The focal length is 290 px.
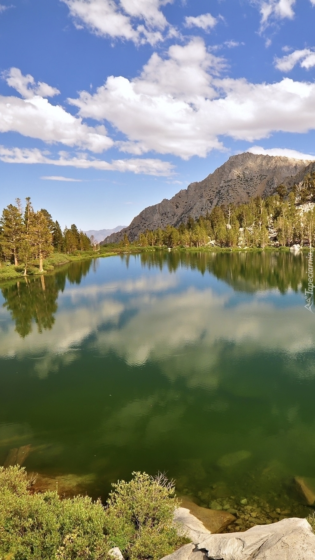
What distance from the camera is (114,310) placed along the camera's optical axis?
42.1m

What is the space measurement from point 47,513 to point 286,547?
237 inches

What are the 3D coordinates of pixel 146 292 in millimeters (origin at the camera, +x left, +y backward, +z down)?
(1997, -53719, 2298)

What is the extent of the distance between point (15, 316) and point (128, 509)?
122ft

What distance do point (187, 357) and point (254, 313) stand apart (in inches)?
617

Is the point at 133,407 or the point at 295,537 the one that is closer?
the point at 295,537

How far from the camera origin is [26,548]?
7324mm

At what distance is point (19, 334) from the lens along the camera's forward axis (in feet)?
111

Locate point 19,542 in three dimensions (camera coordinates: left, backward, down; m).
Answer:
(3.50, -7.45, 6.68)

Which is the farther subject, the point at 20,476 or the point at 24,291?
the point at 24,291

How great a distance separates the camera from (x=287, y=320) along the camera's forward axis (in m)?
34.0

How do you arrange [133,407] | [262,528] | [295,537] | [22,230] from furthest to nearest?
[22,230], [133,407], [262,528], [295,537]

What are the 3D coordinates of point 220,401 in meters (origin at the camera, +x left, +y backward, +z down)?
(-4.01, -18.77, 7.75)

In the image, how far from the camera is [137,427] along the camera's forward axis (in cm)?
1653

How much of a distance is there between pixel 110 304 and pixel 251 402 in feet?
101

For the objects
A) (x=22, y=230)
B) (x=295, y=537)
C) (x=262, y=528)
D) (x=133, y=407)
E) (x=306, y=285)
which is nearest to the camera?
(x=295, y=537)

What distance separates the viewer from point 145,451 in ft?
47.5

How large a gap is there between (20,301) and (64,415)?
36.3m

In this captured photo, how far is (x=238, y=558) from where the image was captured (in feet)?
22.6

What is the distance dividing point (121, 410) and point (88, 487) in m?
5.94

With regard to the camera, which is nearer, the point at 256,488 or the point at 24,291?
the point at 256,488

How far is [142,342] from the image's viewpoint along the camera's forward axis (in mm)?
29328

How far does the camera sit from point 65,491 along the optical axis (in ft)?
40.0
